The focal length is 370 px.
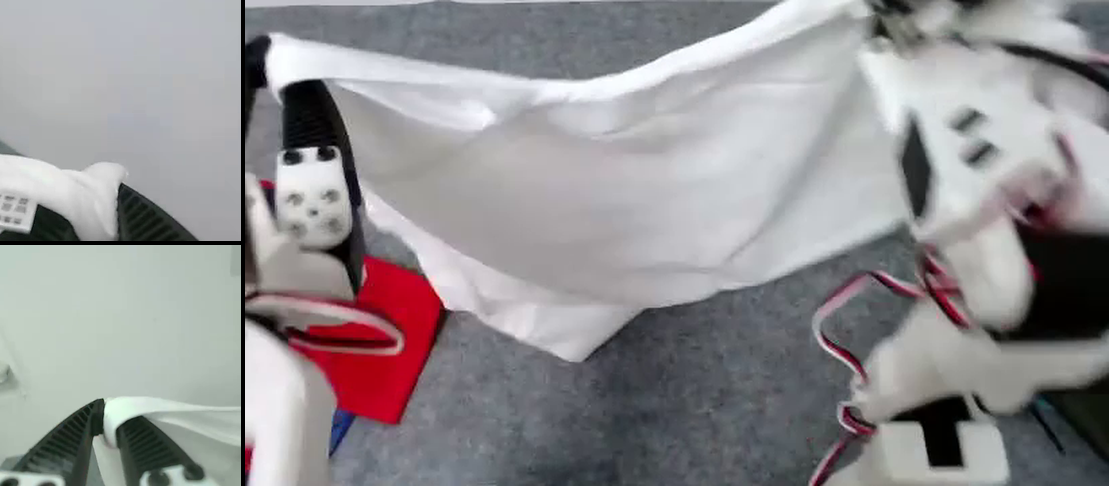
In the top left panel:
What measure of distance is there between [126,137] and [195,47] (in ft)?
0.532

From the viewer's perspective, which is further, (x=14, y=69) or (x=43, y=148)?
(x=43, y=148)

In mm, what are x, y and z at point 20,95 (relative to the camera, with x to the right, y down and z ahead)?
(-137, -34, 504)

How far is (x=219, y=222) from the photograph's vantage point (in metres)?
0.575

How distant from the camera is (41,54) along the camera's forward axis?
18.18 inches

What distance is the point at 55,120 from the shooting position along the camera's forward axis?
1.700 feet

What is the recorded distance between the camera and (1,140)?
1.811ft

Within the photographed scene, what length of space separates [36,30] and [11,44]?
0.134 ft

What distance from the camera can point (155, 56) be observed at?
43.6 cm

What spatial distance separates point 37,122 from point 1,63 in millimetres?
96

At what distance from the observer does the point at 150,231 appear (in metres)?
0.103

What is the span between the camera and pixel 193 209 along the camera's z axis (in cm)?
56.9

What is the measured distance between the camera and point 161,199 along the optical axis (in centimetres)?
56.8

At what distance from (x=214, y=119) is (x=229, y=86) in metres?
0.051

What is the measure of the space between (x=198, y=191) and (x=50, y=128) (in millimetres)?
237

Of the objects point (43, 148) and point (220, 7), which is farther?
point (43, 148)

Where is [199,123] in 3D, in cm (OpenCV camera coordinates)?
(10.4, 0.4, 47.8)

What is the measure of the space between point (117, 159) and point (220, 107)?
169 millimetres

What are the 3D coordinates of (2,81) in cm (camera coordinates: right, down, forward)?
(-15.7, -5.2, 49.6)

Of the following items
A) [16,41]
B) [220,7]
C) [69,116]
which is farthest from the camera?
[69,116]

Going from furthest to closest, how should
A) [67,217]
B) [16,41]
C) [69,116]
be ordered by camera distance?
[69,116] → [16,41] → [67,217]

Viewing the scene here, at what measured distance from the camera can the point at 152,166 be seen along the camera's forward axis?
0.534 metres
